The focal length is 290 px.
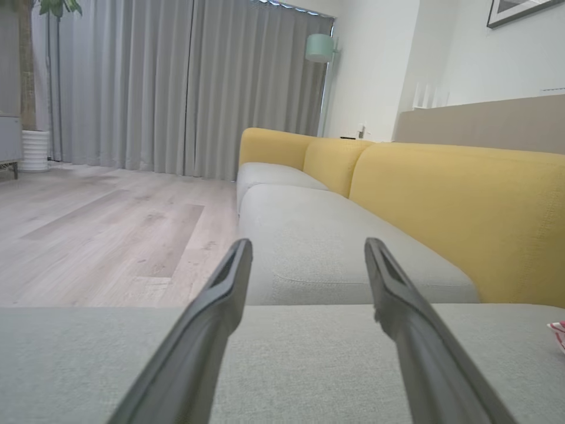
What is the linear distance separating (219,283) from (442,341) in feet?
0.20

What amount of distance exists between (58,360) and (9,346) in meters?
0.06

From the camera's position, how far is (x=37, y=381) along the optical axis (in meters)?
0.24

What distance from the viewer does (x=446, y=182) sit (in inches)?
35.27

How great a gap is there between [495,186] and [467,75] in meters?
1.23

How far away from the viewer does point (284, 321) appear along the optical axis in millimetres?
371

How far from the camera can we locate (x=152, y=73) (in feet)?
10.63

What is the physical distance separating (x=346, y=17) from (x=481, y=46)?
187.6 centimetres

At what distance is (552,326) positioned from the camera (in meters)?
0.34

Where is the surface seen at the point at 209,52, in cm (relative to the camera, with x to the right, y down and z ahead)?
(-80.0, -174.9, 327.1)

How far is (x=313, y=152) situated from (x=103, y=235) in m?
1.66

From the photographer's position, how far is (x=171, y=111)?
3358mm

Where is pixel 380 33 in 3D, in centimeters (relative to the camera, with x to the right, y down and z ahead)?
(74.0, -134.9, 214.9)

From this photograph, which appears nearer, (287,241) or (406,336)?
(406,336)

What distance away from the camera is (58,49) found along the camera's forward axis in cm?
305.6

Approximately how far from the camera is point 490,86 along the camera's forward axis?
4.645ft

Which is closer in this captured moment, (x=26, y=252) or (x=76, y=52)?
(x=26, y=252)

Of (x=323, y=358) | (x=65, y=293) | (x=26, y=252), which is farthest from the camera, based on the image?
(x=26, y=252)

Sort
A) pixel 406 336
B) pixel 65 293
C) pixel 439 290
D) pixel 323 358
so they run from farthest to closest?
pixel 65 293
pixel 439 290
pixel 323 358
pixel 406 336

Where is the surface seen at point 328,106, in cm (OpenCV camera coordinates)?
(53.3, -120.8, 332.3)

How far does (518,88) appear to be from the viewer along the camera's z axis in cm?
125.6

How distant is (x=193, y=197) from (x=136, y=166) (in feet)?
4.36

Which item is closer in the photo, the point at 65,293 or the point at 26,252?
the point at 65,293
